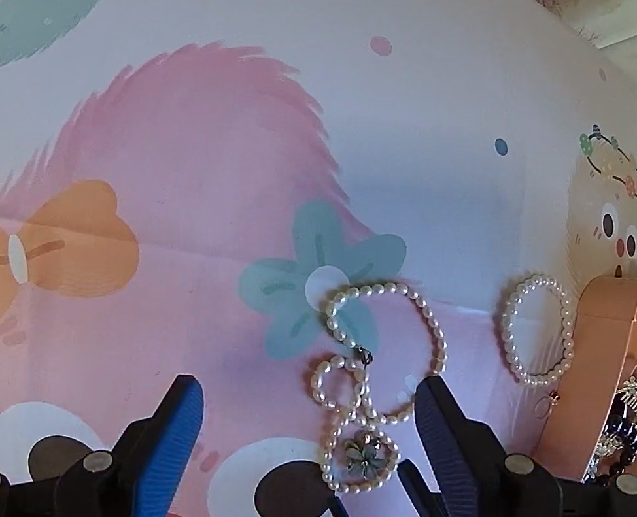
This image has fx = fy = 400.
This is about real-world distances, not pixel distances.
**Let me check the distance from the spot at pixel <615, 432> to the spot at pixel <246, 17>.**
Around 35.4 cm

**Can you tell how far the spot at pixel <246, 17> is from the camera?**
Around 16.8 cm

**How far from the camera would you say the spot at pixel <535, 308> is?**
Around 22.2 cm

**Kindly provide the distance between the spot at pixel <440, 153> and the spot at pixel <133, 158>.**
Around 14.9 cm

